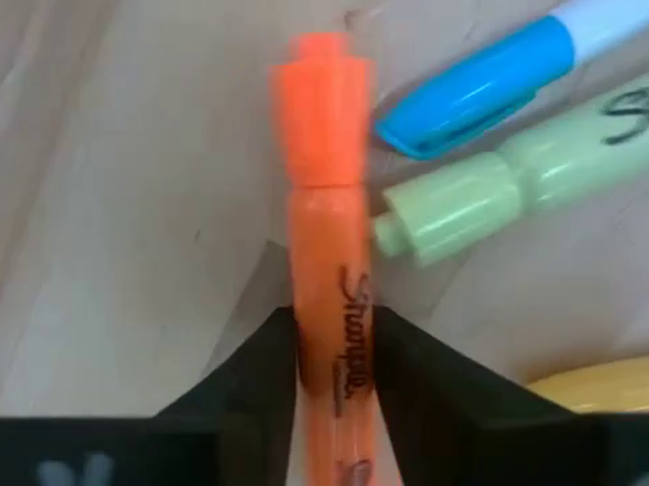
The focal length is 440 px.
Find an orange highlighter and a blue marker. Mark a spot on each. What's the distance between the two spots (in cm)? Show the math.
Orange highlighter: pixel (320, 83), depth ≈ 7.7 cm
Blue marker: pixel (485, 88), depth ≈ 7.6 cm
Gap in the image plane ≈ 2.9 cm
Depth gap = 7.7 − 7.6 = 0.1 cm
Total distance = √(gap in the image plane² + depth gap²) = √(2.9² + 0.1²) = 2.9 cm
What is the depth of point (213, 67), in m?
0.084
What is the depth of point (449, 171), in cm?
8.2
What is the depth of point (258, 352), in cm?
7.9
